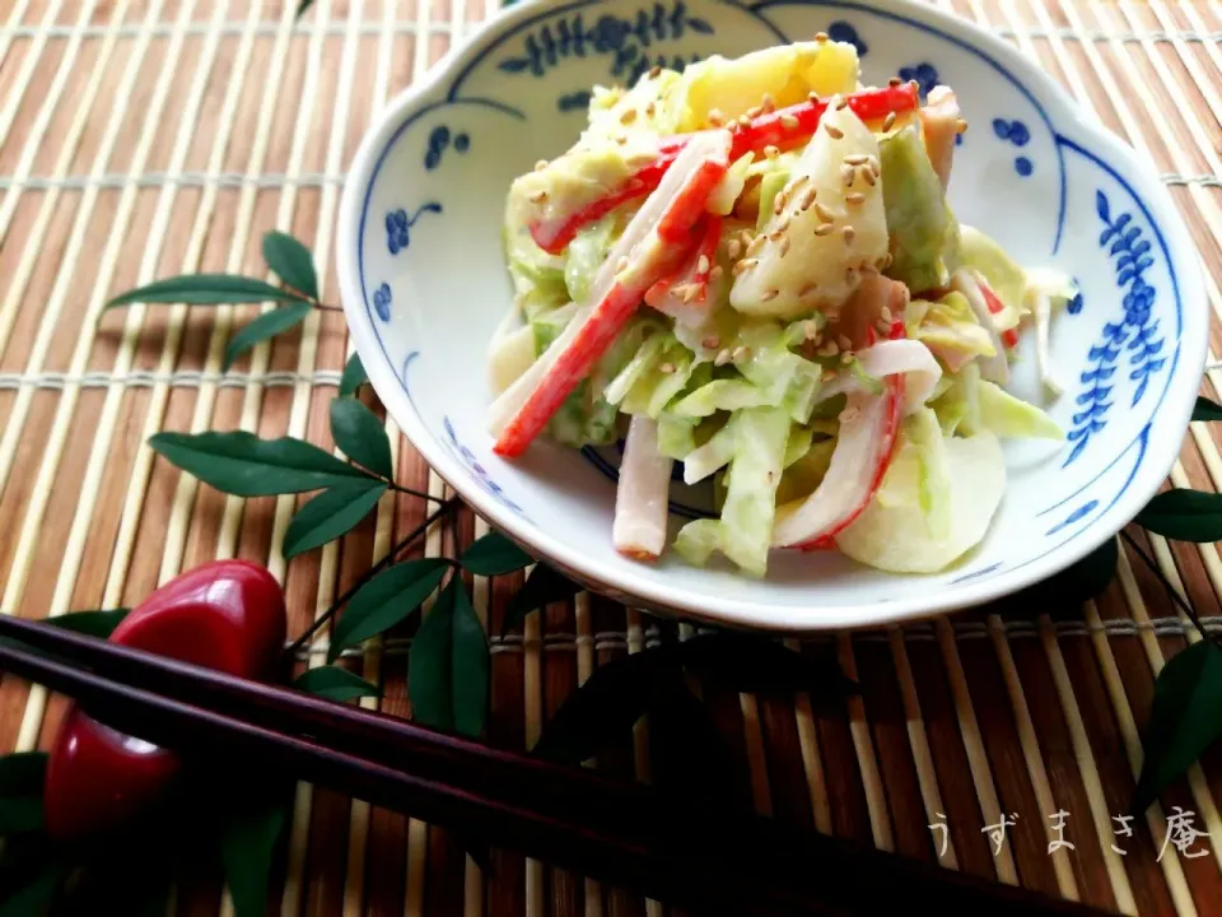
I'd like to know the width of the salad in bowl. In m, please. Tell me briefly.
0.080 metres, roughly.
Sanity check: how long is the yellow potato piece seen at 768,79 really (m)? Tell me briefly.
Maybe 0.026 metres.
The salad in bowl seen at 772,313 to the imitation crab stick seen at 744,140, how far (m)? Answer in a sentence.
It comes to 0.027 metres.
